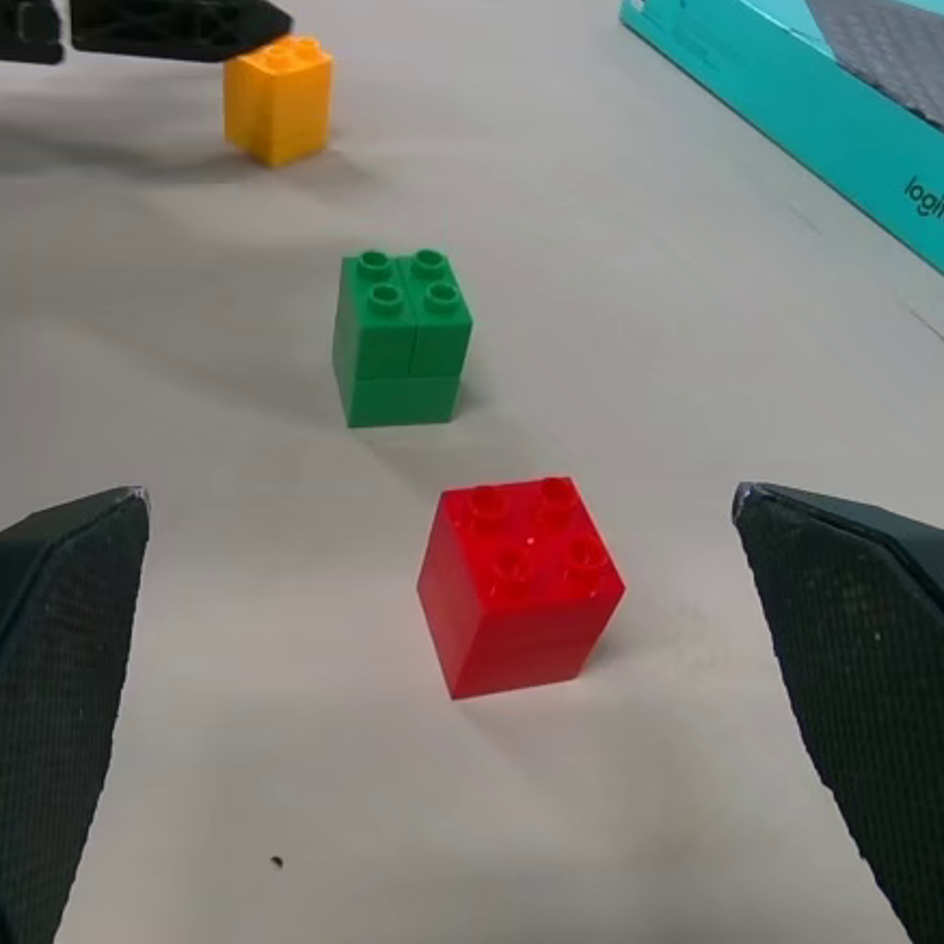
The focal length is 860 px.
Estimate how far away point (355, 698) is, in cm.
18.4
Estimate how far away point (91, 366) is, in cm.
24.4
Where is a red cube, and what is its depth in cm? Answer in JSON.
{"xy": [521, 584], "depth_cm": 15.8}
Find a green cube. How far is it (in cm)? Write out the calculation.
Position in the image: (402, 338)
Edges: (402, 255), (402, 424)
Span in pixels = 424 - 255 = 169 px
Physical span: about 4.6 cm
Distance = focal length * physical span / span in pixels = 860 * 4.6 / 169 = 23.4 cm
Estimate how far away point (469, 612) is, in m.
0.165
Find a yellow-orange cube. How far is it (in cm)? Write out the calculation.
Position in the image: (279, 100)
Edges: (278, 37), (278, 165)
Span in pixels = 165 - 37 = 128 px
Physical span: about 4.5 cm
Distance = focal length * physical span / span in pixels = 860 * 4.5 / 128 = 30.2 cm
